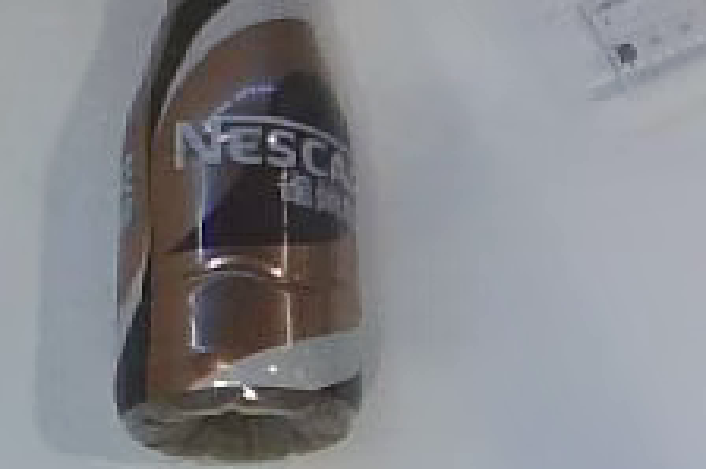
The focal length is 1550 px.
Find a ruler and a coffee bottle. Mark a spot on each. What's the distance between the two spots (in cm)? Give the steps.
Ruler: at (657, 23), depth: about 44.3 cm
Coffee bottle: at (244, 347), depth: about 34.5 cm
Gap across the image: about 13.8 cm
Depth gap = 44.3 - 34.5 = 9.8 cm
Total distance = sqrt(gap across the image^2 + depth gap^2) = sqrt(13.8^2 + 9.8^2) = 16.9 cm
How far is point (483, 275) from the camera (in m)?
0.419
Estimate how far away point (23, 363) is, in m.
0.393
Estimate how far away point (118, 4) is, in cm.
42.5
